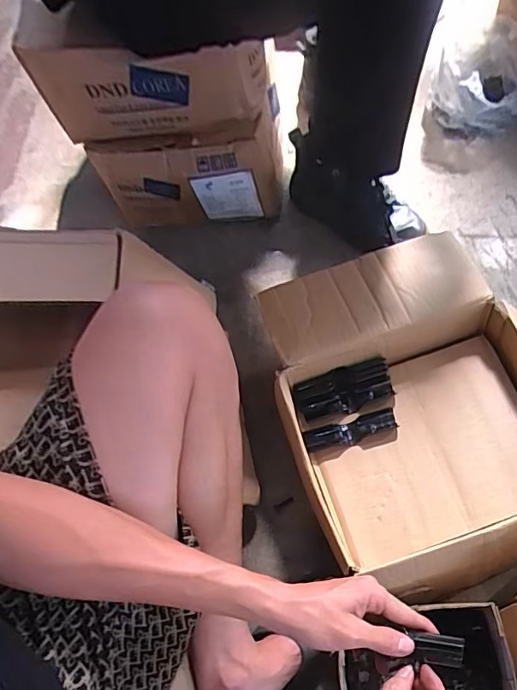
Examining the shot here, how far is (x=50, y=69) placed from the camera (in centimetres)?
91.0

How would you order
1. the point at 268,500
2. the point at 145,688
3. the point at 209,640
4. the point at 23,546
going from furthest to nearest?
the point at 268,500, the point at 209,640, the point at 145,688, the point at 23,546

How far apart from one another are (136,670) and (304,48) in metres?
1.052

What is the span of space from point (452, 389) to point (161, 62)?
597 millimetres

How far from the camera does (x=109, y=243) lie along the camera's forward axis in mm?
699

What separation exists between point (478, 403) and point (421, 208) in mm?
433

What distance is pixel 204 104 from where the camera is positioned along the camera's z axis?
906 mm

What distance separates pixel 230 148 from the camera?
919 millimetres

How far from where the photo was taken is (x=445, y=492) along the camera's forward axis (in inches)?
21.93

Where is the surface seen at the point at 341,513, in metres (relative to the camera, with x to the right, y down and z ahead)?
(0.105, 0.213, 0.567)

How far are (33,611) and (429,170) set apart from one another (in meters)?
0.960

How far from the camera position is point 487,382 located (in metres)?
0.639

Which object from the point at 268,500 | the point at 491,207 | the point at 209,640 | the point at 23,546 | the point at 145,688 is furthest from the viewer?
the point at 491,207

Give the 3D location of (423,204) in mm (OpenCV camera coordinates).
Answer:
(310, -230, 945)

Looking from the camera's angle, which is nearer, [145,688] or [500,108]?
[145,688]

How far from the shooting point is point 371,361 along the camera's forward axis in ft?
2.187

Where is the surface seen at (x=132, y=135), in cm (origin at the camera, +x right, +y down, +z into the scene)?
(-16.8, -28.3, 95.8)

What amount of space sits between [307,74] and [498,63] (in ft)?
1.189

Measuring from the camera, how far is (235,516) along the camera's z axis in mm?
488

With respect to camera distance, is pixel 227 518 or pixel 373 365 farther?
pixel 373 365

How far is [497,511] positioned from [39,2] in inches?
36.12

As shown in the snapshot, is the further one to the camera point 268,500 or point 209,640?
point 268,500

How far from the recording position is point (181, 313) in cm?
45.9
